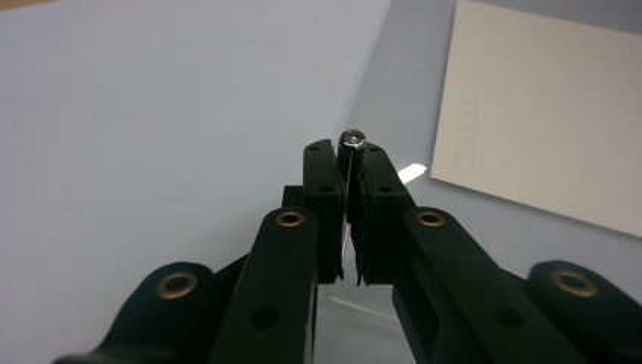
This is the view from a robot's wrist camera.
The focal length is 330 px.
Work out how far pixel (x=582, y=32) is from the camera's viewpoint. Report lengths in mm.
243 mm.

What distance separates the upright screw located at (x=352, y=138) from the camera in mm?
94 mm.

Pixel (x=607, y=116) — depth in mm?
189 mm.

